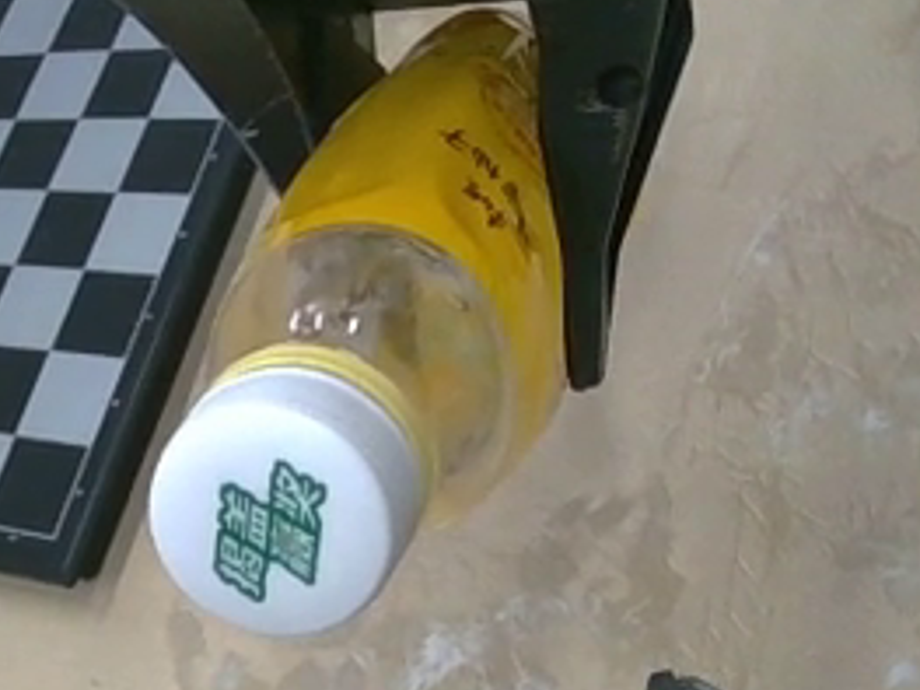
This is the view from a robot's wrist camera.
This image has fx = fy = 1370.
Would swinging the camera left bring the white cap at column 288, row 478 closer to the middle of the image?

Yes.

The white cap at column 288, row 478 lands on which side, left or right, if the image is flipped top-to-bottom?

Left.

